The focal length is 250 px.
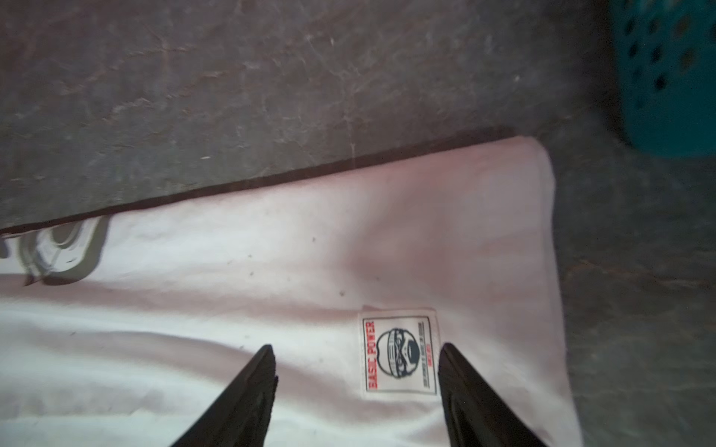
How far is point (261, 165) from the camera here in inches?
6.48

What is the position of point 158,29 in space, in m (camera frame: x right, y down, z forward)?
(-0.155, -0.140, 0.199)

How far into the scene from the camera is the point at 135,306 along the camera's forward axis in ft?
0.542

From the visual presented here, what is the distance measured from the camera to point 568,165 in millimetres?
122

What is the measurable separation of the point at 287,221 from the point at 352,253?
43 millimetres

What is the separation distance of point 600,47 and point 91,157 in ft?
1.126

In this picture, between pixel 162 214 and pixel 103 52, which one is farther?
pixel 103 52

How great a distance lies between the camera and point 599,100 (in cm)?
12.0

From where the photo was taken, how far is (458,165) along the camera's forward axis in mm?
125

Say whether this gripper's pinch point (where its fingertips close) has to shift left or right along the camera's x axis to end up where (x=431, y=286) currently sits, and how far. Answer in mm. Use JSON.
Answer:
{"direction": "right", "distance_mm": 41}

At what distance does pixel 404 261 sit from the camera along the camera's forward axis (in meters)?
0.133

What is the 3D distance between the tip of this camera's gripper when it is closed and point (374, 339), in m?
0.044

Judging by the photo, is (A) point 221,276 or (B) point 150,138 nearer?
(A) point 221,276

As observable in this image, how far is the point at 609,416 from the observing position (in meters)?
0.111

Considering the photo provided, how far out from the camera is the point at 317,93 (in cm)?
16.0

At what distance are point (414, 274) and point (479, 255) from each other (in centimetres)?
3.3

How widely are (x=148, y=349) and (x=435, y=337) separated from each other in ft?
0.575

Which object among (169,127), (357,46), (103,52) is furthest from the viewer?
(103,52)

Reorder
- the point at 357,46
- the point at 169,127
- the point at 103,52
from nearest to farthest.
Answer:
the point at 357,46, the point at 169,127, the point at 103,52

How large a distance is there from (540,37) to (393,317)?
15.7 centimetres

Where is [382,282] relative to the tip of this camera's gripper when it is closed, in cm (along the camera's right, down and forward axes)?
(1.7, -1.7, 4.2)

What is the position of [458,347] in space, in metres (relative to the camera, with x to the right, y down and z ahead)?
(0.052, 0.060, 0.124)

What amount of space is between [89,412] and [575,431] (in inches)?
10.92

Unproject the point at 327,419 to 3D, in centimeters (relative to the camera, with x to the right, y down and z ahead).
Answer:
(-1.4, 10.4, 13.8)

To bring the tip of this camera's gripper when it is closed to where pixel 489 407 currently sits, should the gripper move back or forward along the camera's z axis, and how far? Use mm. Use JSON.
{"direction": "back", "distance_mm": 32}

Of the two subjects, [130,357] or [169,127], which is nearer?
[130,357]

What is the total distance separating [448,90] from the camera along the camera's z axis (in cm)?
14.1
